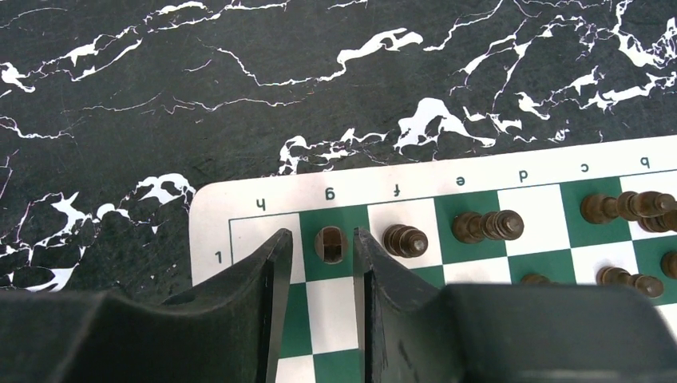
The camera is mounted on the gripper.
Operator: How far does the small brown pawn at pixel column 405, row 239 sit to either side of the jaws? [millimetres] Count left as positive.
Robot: -37
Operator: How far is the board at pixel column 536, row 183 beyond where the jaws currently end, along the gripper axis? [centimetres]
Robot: 4.6
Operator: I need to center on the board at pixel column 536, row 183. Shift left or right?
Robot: right
